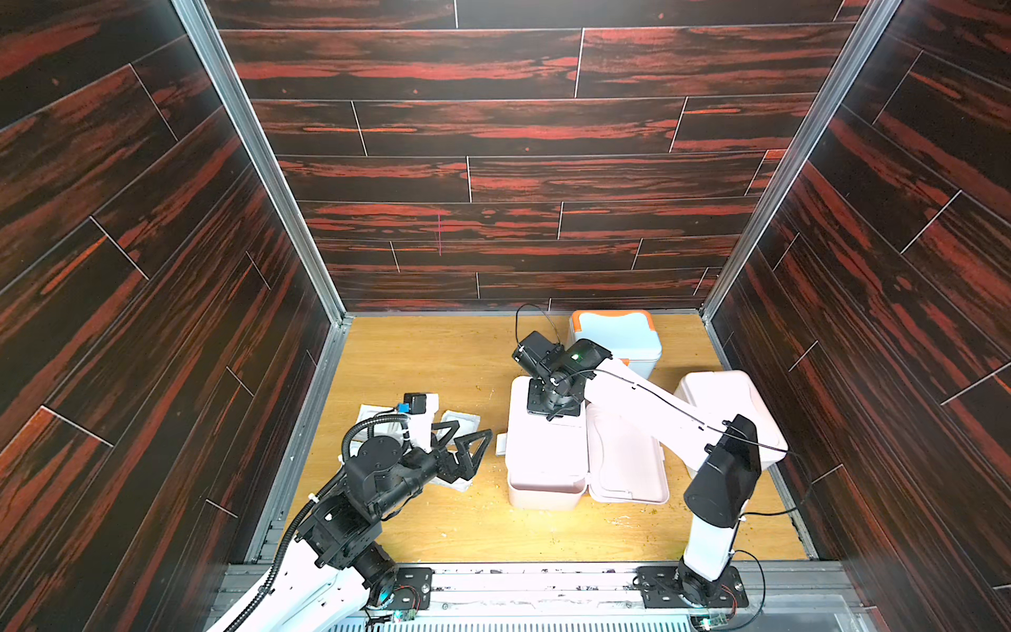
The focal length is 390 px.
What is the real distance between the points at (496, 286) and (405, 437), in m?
0.674
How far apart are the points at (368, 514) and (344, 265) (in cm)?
79.1
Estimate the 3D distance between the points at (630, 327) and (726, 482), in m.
0.587
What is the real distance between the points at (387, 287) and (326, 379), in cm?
32.0
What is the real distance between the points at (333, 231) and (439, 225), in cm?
27.7
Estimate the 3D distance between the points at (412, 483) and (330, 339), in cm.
80.5
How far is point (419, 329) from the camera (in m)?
1.200
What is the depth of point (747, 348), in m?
1.060
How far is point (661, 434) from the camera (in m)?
0.508
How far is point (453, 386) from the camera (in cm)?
106.0
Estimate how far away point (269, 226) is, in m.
0.920
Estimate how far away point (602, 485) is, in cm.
78.4
